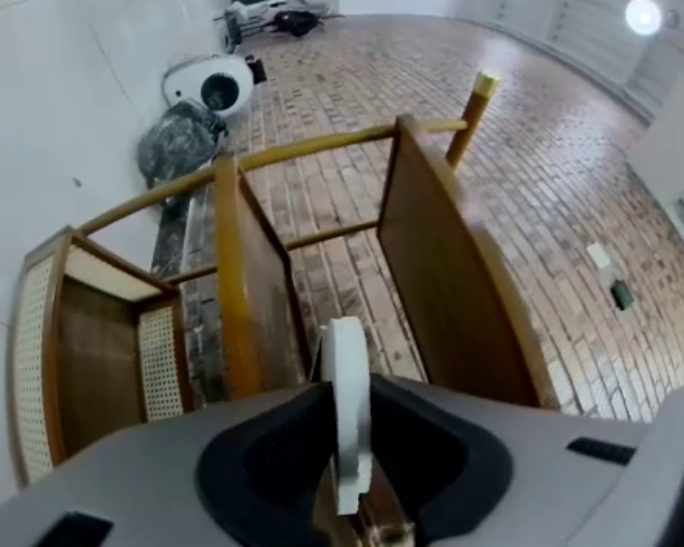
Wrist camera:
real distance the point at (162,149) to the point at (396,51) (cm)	206
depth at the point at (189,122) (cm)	61
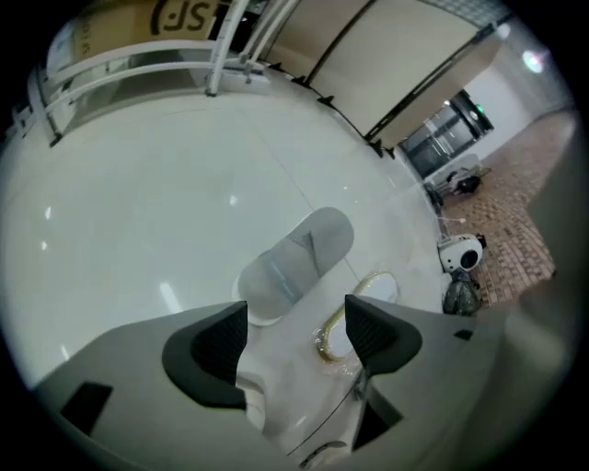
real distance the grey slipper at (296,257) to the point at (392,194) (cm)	78
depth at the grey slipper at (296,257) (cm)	25
